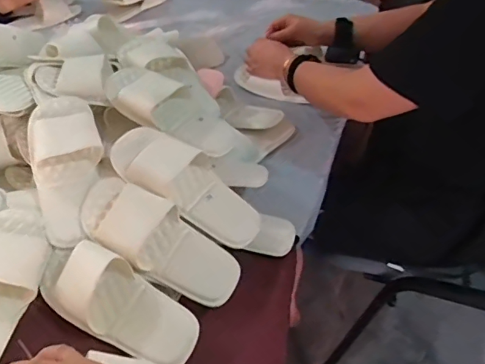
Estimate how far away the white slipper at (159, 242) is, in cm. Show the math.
Edge pixels: (89, 189), (234, 291)
Physical size across the line of sight ≈ 24.0 cm
Apparent size = √((234 - 89)² + (291 - 189)²) = 177 px
Focal length ≈ 470 px
Depth = focal length · physical size / apparent size = 470 · 24.0 / 177 = 63.7 cm
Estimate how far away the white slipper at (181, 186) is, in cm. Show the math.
Edge pixels: (119, 137), (260, 229)
Physical size across the line of sight ≈ 24.2 cm
Apparent size = √((260 - 119)² + (229 - 137)²) = 168 px
Depth = focal length · physical size / apparent size = 470 · 24.2 / 168 = 67.7 cm
